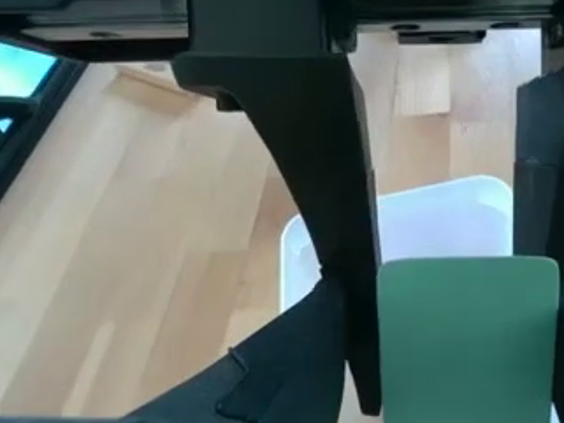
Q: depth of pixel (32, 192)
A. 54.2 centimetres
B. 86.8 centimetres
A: A.
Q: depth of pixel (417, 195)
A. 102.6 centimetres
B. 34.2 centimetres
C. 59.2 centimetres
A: B.
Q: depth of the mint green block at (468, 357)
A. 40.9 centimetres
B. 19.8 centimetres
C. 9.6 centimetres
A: C.
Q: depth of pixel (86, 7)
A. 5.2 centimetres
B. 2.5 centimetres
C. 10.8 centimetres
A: C.
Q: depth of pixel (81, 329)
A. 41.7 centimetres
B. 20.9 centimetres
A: A.
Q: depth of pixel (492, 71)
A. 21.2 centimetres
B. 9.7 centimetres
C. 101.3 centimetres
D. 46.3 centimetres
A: D.
